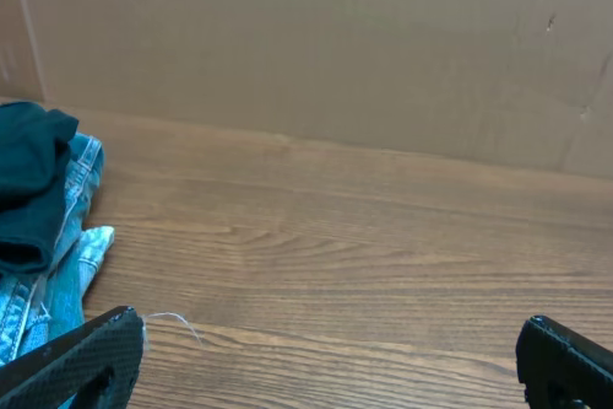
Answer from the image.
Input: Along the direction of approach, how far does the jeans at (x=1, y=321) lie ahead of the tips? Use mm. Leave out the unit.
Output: 78
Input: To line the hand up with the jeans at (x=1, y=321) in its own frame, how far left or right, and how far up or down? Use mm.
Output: left: 167, then down: 75
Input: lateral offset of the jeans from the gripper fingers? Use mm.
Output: left: 167
